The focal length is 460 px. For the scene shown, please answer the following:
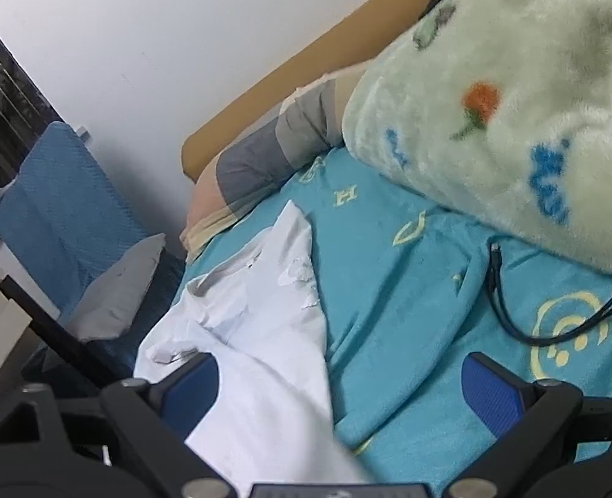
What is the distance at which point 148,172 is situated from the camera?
4.871 feet

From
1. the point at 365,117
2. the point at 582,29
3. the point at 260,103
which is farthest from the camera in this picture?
the point at 260,103

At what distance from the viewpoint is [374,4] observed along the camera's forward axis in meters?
1.086

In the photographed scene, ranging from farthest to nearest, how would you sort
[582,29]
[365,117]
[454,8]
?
[365,117] > [454,8] > [582,29]

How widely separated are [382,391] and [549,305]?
15.3 centimetres

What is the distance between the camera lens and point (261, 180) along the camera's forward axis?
94.8 cm

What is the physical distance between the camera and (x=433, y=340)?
367 mm

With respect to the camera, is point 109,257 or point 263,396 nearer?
point 263,396

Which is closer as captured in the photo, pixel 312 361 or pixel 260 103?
pixel 312 361

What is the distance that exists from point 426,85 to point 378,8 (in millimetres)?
813

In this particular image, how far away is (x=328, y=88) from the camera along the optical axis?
0.901 meters

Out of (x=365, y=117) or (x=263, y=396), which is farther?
(x=365, y=117)

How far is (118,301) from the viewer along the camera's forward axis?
113.5 cm

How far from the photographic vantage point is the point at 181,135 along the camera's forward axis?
4.590 ft

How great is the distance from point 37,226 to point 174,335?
1.144 m

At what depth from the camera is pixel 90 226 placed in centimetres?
138.0

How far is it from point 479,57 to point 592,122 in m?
0.124

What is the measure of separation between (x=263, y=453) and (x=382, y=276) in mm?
221

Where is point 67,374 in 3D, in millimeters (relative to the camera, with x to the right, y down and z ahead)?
(-713, 367, 1189)

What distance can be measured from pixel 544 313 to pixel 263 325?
12.60 inches

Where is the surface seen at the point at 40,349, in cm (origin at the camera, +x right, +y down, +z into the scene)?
(-92.4, 34.2, 136.0)

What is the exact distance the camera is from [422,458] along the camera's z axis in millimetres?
289

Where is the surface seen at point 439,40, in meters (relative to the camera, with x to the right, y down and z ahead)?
(0.127, -0.205, 0.399)
